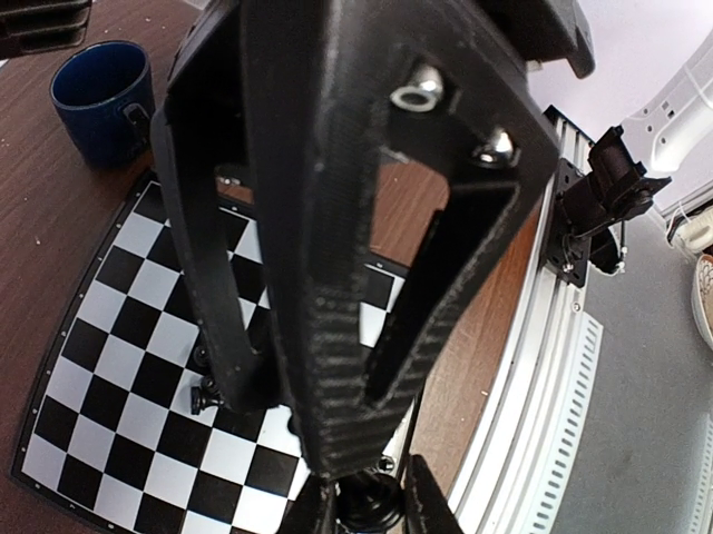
closer: pixel (585, 300) or pixel (453, 209) ... pixel (453, 209)
